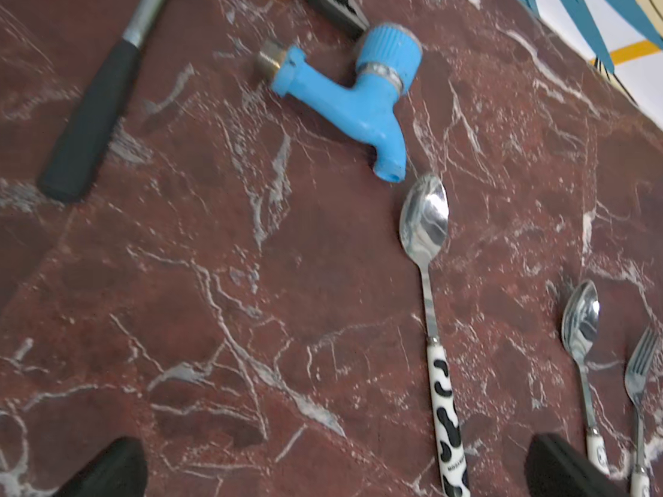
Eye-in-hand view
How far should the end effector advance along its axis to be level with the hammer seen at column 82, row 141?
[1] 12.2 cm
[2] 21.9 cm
1
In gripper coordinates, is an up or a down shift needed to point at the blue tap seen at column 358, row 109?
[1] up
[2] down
1
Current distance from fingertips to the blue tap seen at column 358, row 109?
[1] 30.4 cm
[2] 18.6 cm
2
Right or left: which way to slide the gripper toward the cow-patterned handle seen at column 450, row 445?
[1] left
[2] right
2
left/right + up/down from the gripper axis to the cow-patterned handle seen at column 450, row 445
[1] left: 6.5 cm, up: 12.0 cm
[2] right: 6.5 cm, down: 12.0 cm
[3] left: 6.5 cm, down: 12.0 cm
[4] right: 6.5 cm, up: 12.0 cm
2
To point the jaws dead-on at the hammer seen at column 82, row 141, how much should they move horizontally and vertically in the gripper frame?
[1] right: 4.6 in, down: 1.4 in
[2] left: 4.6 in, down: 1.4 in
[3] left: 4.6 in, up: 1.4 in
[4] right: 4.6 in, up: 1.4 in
3
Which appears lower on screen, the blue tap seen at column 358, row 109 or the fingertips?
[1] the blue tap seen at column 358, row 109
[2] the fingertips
2
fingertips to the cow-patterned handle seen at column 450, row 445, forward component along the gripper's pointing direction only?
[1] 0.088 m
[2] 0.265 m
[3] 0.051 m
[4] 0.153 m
1
